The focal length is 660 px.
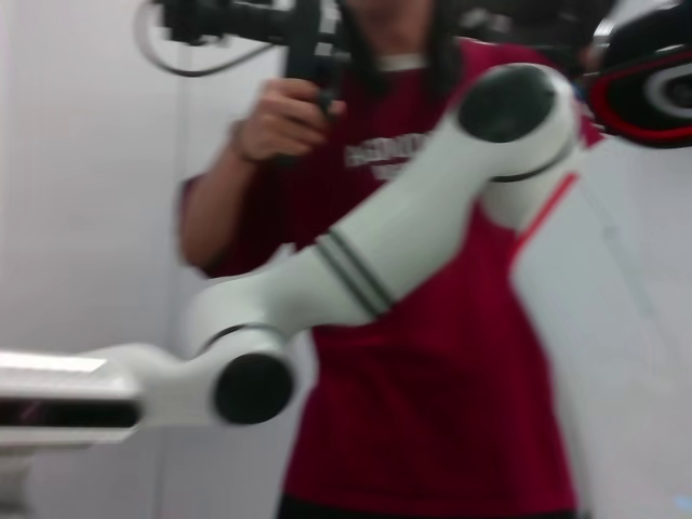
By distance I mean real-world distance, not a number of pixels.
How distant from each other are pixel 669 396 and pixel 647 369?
0.015 metres

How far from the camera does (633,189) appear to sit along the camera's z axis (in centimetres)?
30.0

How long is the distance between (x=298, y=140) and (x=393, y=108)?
14.3cm

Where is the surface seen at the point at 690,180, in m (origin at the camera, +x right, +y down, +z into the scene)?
(0.144, -0.034, 0.273)

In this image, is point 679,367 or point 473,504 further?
point 473,504

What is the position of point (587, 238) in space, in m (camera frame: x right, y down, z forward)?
(0.121, -0.012, 0.324)

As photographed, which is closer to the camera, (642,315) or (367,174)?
(642,315)

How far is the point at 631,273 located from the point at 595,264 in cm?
2.1

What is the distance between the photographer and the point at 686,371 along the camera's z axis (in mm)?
278

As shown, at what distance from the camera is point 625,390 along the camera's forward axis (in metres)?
0.306

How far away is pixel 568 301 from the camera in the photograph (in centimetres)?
33.5

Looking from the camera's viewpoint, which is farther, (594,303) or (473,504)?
(473,504)

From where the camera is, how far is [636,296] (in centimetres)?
30.0

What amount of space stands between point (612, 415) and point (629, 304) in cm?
5.4

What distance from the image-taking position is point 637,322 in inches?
11.79

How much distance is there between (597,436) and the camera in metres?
0.321

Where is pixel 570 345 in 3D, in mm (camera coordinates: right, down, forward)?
(117, 42, 335)

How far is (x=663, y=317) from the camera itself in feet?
0.944

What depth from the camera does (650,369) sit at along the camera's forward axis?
0.294 meters

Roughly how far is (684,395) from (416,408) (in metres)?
0.447

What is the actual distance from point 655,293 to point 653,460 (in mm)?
73
